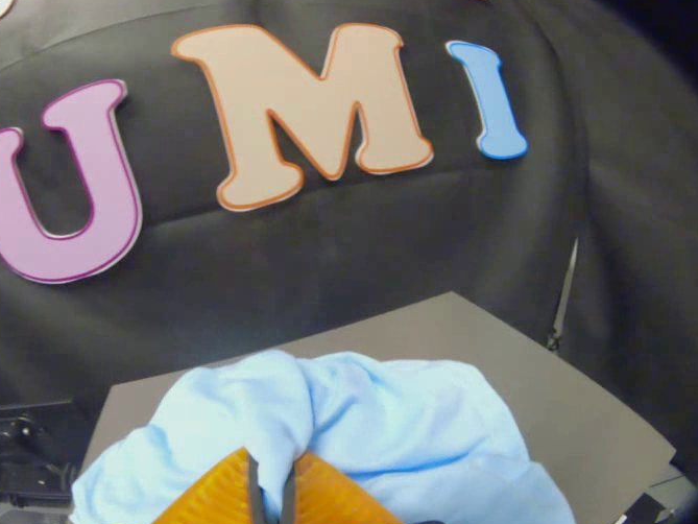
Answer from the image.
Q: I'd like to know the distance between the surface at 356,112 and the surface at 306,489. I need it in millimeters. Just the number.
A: 460
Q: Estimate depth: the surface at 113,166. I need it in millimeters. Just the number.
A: 334
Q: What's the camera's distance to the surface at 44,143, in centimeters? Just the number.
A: 28.5
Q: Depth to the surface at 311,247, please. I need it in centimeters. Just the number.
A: 46.6
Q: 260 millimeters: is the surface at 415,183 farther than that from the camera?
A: yes
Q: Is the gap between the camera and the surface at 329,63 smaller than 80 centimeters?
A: yes
